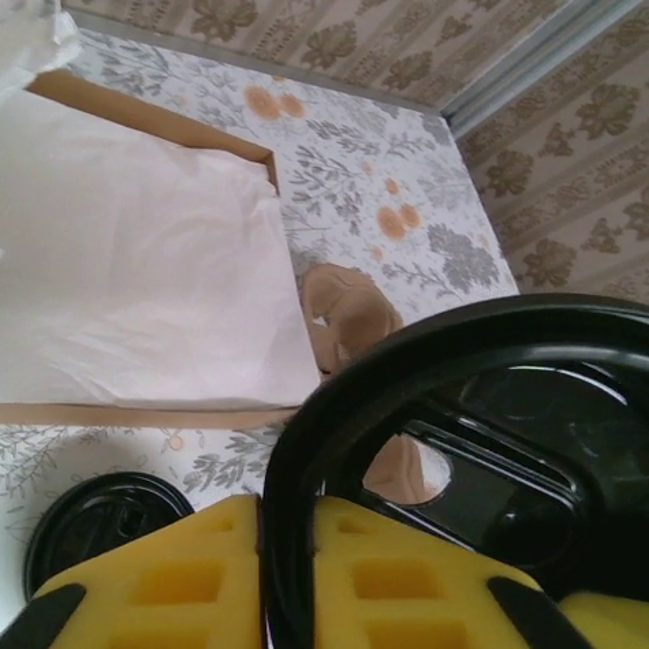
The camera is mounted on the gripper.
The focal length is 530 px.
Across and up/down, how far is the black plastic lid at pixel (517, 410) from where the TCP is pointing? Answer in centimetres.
4.3 right / 1.5 up

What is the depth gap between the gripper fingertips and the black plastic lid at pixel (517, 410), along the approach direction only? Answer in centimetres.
1.3

